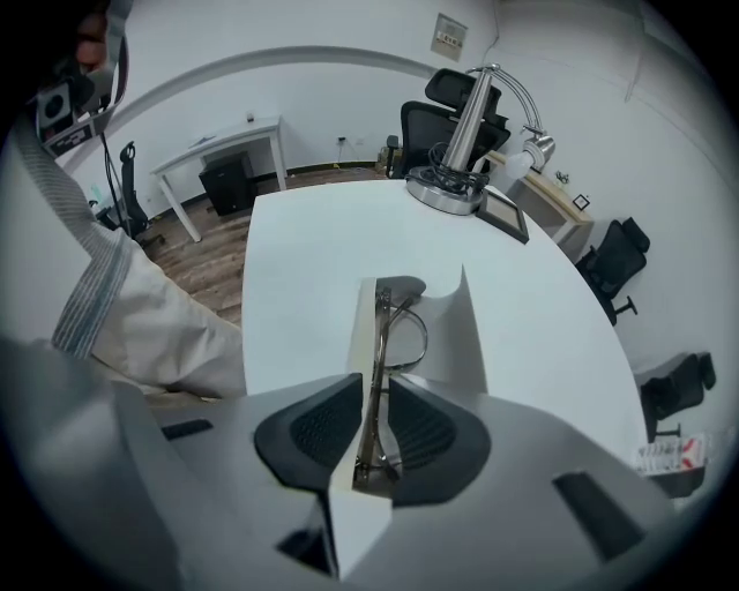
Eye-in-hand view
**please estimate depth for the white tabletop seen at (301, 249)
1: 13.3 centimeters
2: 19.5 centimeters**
2

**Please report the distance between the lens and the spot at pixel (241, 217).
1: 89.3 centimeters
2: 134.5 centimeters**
2

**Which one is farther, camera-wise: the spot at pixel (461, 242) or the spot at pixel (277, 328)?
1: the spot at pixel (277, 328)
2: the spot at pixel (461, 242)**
2

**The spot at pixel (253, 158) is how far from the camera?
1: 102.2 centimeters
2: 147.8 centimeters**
2

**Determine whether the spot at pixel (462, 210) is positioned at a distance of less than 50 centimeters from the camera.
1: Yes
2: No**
1

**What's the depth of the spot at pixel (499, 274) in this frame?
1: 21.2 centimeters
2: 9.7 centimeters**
1

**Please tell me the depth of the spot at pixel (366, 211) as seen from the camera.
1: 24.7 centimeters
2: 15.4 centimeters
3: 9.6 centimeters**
1

